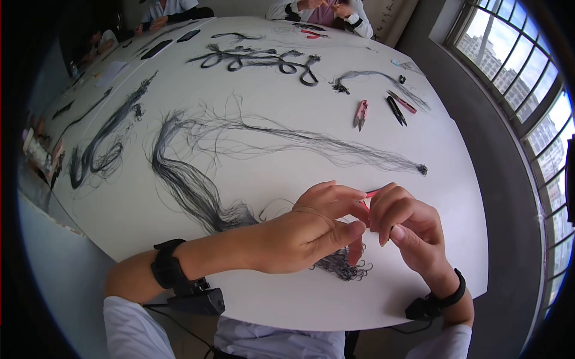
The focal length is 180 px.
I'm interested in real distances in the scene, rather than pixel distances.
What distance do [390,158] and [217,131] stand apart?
0.319 metres

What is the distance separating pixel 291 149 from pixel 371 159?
14.4 cm

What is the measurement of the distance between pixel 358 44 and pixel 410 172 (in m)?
0.682

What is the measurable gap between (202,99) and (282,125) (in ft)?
0.610

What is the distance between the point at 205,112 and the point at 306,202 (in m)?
0.267

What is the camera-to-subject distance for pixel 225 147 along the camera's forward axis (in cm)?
27.7

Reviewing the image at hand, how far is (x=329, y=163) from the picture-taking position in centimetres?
29.2

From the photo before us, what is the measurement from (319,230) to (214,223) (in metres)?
0.151

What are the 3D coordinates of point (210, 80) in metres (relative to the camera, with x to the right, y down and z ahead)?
(-0.210, -0.239, 0.349)

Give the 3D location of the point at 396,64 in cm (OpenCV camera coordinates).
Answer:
(41.9, -50.8, 60.3)

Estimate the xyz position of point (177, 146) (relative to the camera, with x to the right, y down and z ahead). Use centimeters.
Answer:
(-21.0, -6.0, 26.3)

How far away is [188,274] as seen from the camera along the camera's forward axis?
133 millimetres

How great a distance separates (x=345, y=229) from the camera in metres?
0.143

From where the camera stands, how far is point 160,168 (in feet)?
0.784

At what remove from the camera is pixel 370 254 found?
24.0 centimetres

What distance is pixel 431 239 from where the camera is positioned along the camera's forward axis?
134 mm

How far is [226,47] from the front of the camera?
457 millimetres

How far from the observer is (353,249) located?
0.573 feet
